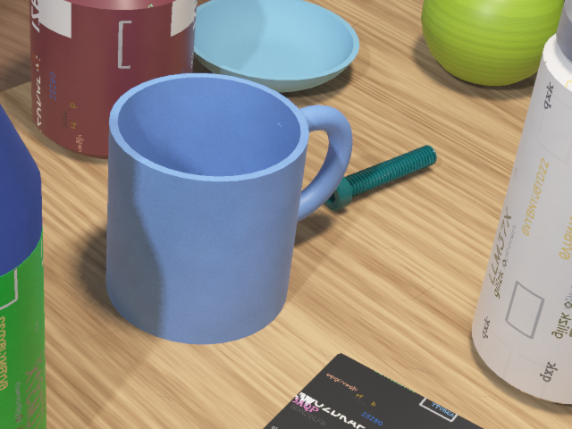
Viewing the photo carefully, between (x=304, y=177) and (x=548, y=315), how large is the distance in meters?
0.162

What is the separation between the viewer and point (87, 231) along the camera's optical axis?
1.646 feet

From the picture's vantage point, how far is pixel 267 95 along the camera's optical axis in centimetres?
46.1

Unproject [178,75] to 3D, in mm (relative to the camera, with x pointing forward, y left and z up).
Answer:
(464, 41, 53)

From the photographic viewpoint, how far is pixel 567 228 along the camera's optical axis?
0.400 m

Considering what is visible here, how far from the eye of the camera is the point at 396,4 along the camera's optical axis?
0.701 metres

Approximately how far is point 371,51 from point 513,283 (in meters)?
0.255

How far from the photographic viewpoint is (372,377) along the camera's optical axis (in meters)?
0.403

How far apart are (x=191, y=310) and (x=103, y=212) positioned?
0.294ft

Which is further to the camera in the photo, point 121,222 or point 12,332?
point 121,222

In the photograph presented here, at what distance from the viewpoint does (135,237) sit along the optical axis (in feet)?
1.425

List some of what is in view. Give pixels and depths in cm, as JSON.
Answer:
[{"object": "bolt", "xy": [380, 175], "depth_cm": 53.8}]

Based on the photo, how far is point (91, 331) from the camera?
454mm

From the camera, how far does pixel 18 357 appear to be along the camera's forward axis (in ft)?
1.147

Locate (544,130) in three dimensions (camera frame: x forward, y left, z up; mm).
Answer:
(394, -84, 27)

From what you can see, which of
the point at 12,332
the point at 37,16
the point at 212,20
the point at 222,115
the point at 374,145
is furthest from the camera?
the point at 212,20

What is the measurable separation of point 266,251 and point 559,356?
111 mm
